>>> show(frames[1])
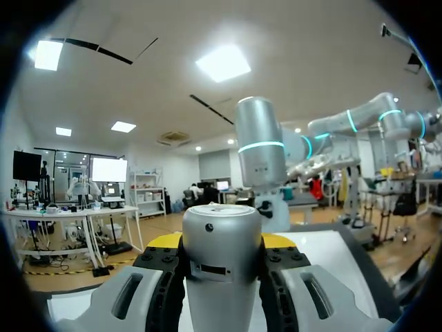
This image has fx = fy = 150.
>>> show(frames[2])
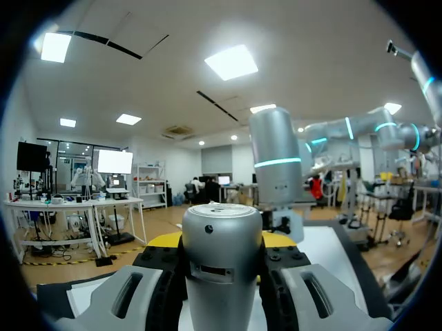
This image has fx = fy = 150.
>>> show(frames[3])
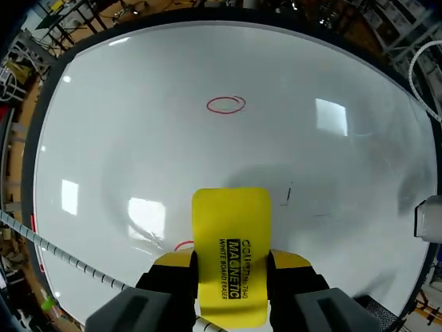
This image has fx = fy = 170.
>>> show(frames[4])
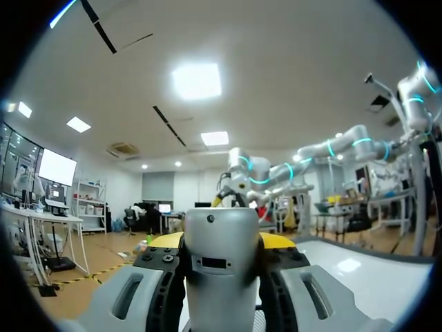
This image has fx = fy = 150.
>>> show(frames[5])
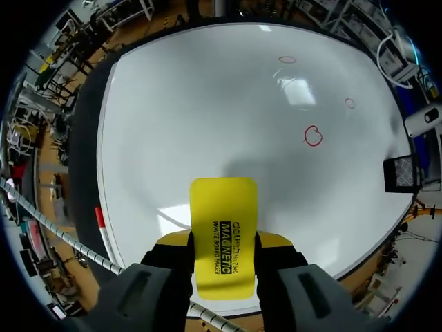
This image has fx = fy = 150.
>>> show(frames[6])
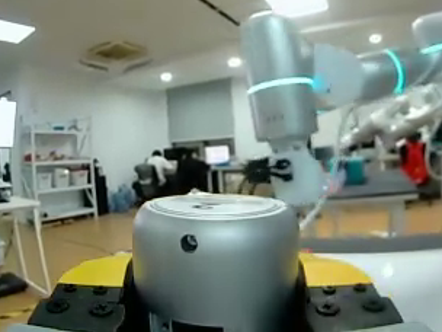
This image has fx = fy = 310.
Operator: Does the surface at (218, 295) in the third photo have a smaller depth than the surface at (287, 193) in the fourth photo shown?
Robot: Yep
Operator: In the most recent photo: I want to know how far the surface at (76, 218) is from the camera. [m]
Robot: 4.64 meters
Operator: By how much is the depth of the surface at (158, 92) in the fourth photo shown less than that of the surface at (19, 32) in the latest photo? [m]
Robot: 1.08 meters
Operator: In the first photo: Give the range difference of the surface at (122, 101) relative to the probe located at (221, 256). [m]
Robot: 1.99 meters
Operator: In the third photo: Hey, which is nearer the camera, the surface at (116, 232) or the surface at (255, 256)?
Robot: The surface at (255, 256)
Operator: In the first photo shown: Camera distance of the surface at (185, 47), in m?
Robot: 1.30 meters
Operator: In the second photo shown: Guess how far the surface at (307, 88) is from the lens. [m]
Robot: 2.10 meters
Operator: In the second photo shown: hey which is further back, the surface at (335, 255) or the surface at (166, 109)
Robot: The surface at (166, 109)
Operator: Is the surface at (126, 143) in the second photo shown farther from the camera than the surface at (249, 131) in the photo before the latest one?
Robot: Yep
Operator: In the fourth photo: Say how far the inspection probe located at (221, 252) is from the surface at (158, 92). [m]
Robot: 2.42 meters
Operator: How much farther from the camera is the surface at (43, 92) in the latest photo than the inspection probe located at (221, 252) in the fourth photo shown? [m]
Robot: 4.32 meters
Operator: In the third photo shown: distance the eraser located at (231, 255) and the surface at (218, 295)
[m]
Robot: 0.03 meters
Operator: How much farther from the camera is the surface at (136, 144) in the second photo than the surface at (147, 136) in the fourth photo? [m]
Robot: 1.30 meters
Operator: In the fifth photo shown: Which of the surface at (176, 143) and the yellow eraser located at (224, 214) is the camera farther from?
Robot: The surface at (176, 143)
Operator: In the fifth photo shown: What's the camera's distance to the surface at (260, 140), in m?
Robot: 0.18 meters
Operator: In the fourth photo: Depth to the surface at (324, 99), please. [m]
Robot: 1.98 meters
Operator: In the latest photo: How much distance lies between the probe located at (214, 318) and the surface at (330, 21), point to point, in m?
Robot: 4.17 meters
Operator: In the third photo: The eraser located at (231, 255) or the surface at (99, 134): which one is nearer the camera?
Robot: The eraser located at (231, 255)
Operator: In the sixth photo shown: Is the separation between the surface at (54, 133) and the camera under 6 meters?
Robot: Yep
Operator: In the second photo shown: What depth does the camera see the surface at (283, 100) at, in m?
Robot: 2.69 meters
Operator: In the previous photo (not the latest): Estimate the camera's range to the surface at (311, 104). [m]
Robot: 0.19 meters
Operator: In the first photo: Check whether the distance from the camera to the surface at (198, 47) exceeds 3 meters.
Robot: Nope
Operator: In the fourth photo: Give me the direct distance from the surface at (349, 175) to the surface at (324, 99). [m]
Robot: 3.44 meters
